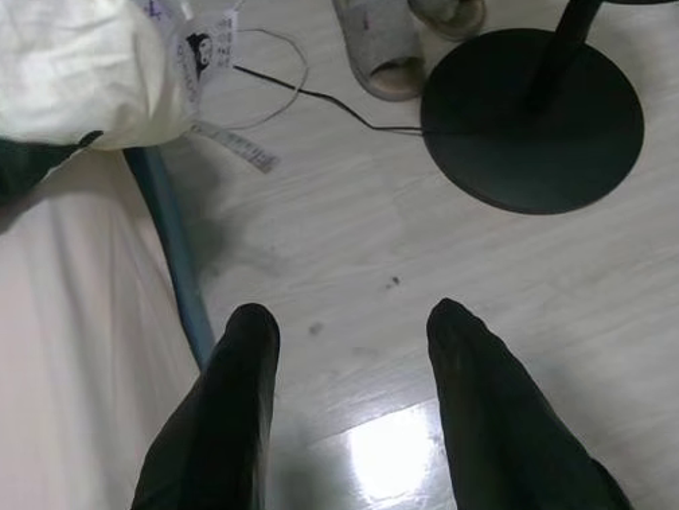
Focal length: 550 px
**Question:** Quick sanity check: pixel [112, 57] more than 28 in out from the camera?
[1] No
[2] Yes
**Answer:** 1

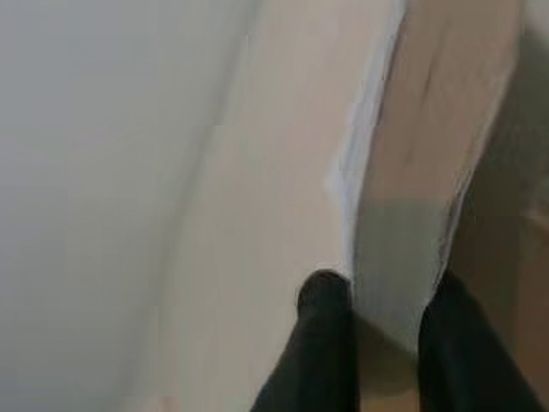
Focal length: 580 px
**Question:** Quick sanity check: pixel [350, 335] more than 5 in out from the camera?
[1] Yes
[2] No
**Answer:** 2

